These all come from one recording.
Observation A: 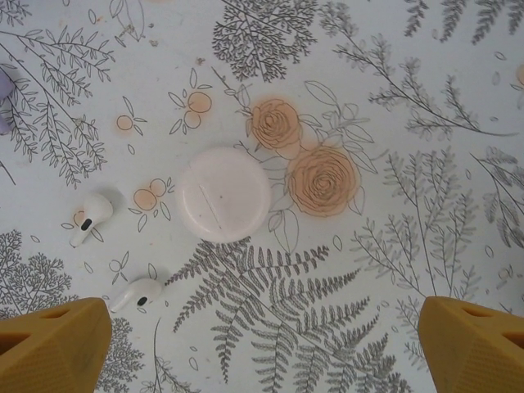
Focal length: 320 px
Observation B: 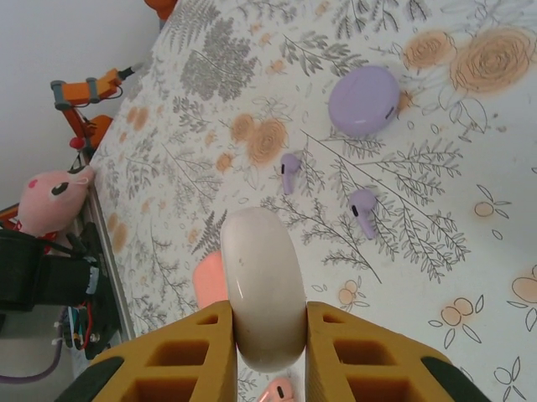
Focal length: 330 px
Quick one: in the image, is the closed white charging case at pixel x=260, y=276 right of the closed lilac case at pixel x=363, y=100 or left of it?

left

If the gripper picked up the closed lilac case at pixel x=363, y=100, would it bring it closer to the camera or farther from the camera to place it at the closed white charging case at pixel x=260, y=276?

closer

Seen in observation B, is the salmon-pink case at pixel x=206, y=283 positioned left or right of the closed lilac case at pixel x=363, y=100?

left

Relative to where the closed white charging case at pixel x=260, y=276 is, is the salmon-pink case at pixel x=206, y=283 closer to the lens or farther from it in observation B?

farther

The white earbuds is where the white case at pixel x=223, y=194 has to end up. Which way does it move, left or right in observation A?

left

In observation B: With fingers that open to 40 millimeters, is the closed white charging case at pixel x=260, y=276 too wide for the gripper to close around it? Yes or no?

No.

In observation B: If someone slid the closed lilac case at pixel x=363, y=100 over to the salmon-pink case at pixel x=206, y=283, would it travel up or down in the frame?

down

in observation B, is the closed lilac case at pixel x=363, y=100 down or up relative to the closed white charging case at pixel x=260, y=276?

up

